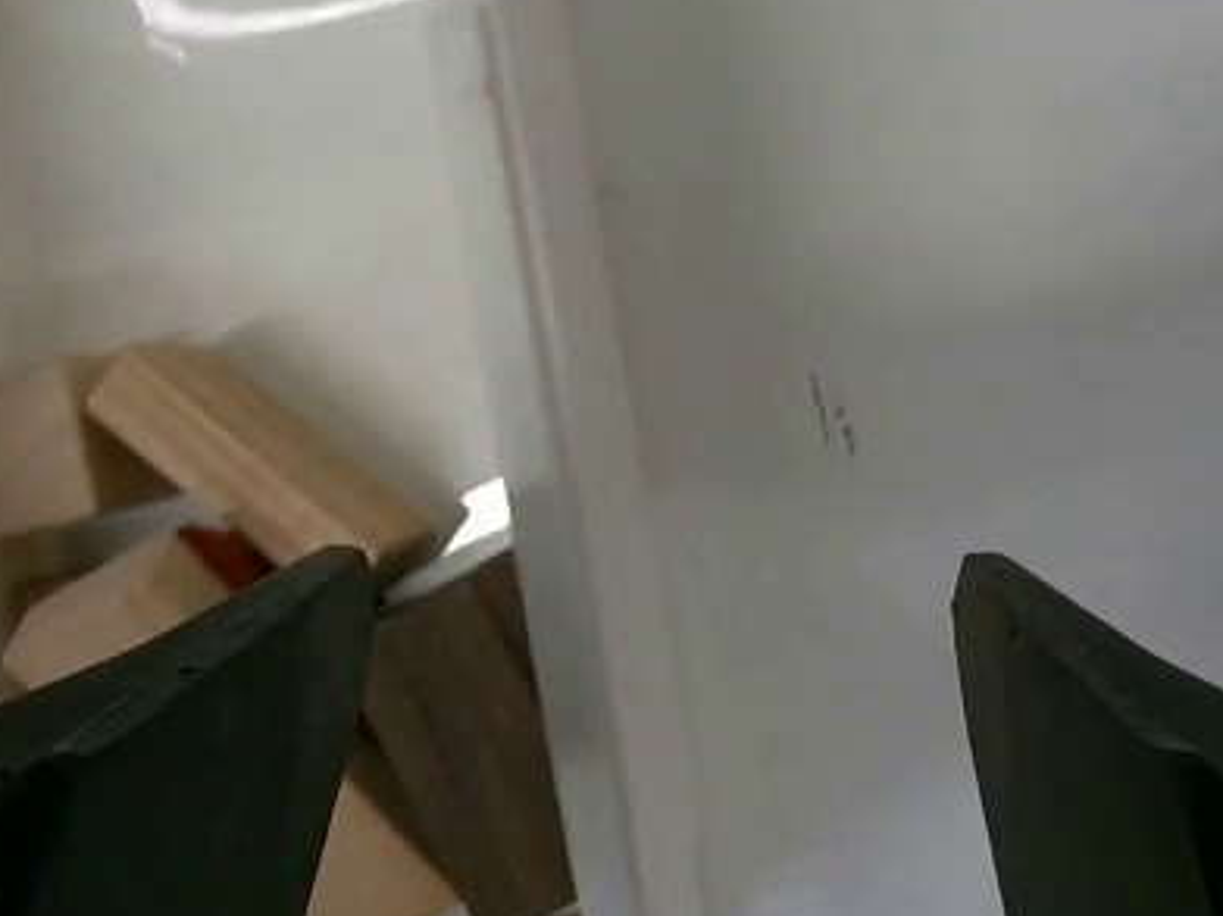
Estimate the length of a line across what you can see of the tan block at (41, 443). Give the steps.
True size ≈ 2.9 cm
Edges: (26, 368), (58, 527)
Size in the image = √((58 − 26)² + (527 − 368)²) = 162 px
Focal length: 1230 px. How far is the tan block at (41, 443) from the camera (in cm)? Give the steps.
Distance from the camera = focal length × true size / size in the image = 1230 × 2.9 / 162 = 22.0 cm
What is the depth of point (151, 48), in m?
0.24
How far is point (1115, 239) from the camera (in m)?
0.23
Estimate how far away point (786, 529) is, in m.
0.24
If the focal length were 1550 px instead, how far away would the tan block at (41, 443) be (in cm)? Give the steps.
Distance from the camera = focal length × true size / size in the image = 1550 × 2.9 / 162 = 27.7 cm
